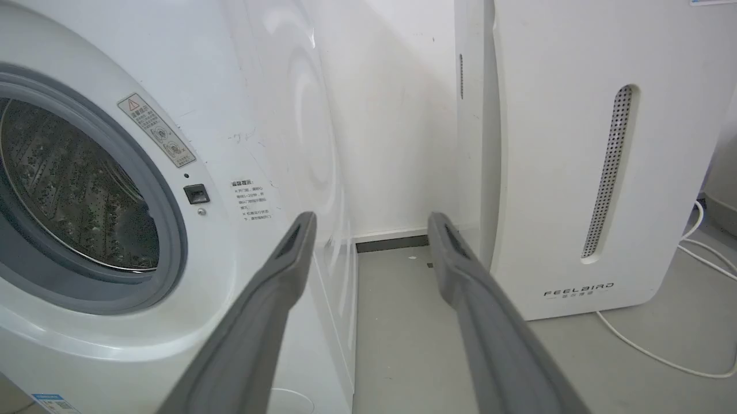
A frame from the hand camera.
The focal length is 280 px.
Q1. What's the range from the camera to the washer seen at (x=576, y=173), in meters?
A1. About 0.443m

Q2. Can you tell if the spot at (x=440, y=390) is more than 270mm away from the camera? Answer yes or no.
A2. Yes

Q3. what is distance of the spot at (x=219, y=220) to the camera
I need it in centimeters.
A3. About 32.8cm

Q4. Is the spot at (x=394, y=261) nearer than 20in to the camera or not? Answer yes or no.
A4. No

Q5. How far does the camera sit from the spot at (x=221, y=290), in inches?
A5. About 14.8in

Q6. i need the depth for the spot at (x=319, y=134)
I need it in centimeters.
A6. About 56.2cm

